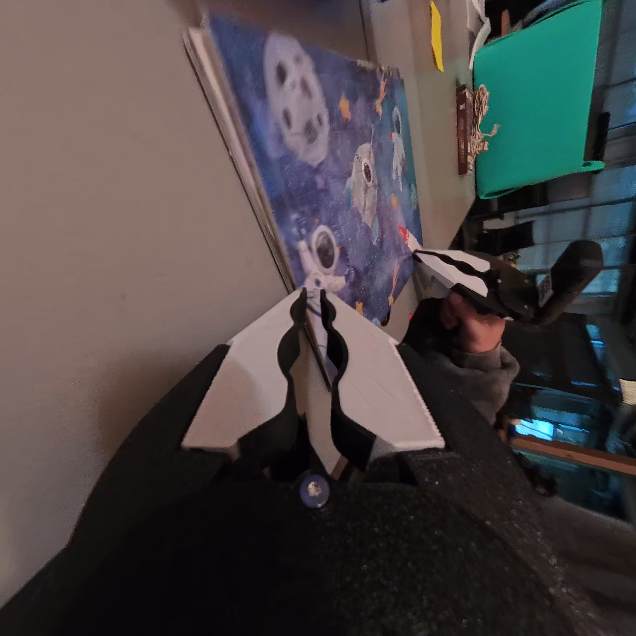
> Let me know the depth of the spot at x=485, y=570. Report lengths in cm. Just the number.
4.2
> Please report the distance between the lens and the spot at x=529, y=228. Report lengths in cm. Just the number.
352.4
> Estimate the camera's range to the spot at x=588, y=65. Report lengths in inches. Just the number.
25.7
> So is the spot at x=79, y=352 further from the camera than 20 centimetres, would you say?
nope
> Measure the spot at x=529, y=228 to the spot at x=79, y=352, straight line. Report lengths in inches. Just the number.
182.4
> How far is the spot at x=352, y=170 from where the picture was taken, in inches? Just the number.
8.9
